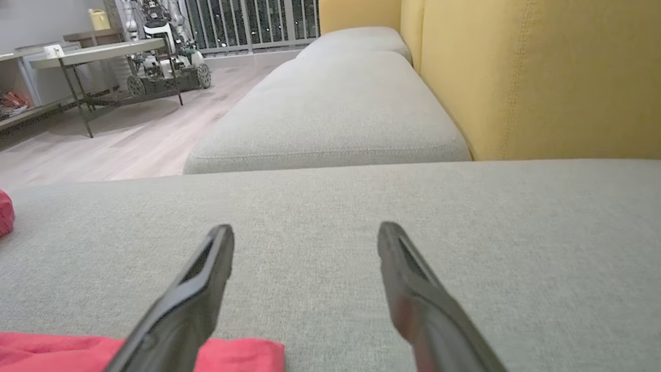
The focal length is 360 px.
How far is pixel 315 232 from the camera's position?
32.9 cm

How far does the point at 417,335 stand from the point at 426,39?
57.31 inches

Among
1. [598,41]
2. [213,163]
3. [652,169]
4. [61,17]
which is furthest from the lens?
[61,17]

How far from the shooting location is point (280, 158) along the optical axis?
25.84 inches

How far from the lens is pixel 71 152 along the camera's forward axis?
1810 mm

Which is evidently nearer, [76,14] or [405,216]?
[405,216]

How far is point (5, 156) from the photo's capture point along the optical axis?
1.86m

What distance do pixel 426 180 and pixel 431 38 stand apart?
3.275 ft

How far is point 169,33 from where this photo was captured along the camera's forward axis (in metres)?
2.74

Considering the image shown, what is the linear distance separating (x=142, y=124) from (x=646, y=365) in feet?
7.98

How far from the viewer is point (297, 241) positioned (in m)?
0.32

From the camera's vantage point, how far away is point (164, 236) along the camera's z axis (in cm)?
34.1

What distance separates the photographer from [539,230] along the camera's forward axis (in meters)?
0.32

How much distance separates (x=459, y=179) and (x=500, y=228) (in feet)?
0.35

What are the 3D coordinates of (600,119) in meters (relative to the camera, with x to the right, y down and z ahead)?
(0.398, -0.097, 0.561)

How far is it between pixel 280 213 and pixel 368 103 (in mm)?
492

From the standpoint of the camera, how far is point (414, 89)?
913 millimetres

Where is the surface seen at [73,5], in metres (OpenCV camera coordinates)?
(-2.131, -1.505, 2.830)

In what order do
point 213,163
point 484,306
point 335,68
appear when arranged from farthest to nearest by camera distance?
point 335,68, point 213,163, point 484,306

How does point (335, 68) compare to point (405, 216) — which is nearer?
point (405, 216)

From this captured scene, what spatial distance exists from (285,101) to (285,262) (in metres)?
0.61

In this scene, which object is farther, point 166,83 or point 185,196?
point 166,83

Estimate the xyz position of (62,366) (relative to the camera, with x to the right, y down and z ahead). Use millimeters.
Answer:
(-146, 99, 177)
